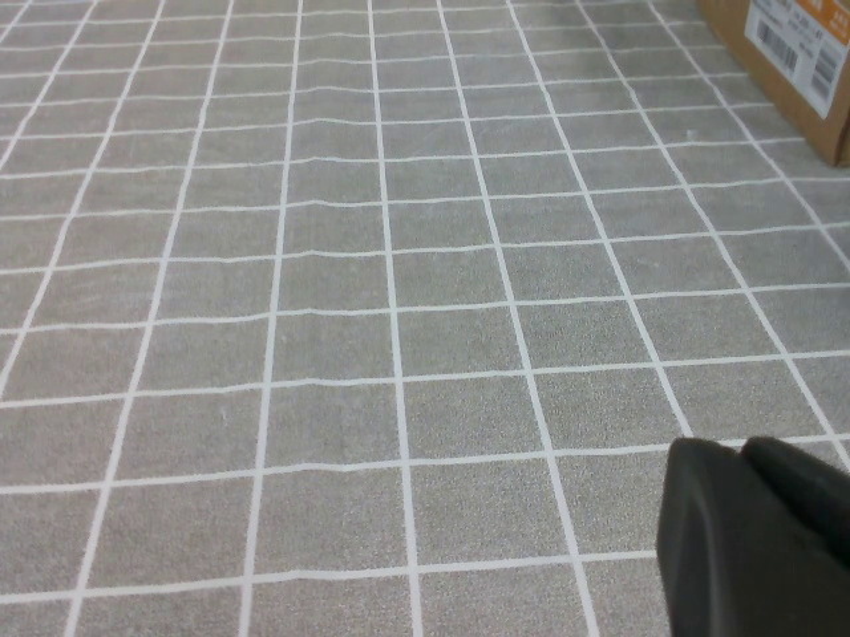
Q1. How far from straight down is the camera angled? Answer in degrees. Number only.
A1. 49

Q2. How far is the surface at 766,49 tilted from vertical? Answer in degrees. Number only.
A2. 4

